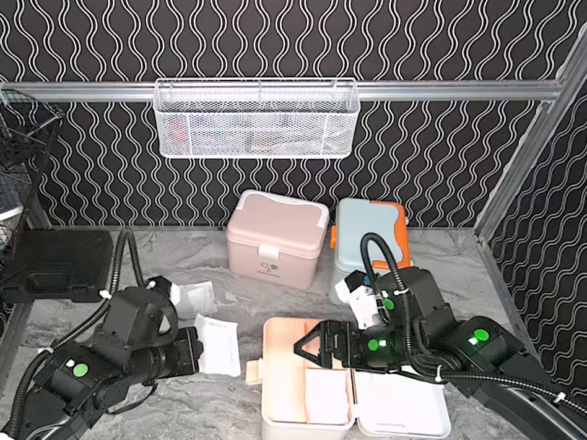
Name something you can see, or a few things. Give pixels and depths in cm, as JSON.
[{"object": "black plastic tool case", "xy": [73, 263], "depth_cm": 109.2}]
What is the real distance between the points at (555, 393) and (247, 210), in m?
0.726
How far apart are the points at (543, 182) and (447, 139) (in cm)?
22.6
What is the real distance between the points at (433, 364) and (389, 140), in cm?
69.7
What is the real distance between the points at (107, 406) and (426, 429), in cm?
55.8
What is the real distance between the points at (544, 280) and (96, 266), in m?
1.021
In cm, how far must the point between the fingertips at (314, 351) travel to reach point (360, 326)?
10.4
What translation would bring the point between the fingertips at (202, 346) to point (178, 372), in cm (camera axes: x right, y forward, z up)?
-2.5, -9.8, -2.1
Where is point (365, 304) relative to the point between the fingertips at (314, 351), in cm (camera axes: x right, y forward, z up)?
6.5, -5.8, 7.9
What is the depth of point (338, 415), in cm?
79.5
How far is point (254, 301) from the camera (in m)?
1.087
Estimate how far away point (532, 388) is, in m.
0.464
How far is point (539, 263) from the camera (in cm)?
103.6
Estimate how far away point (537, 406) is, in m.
0.465
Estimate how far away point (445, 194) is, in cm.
119.2
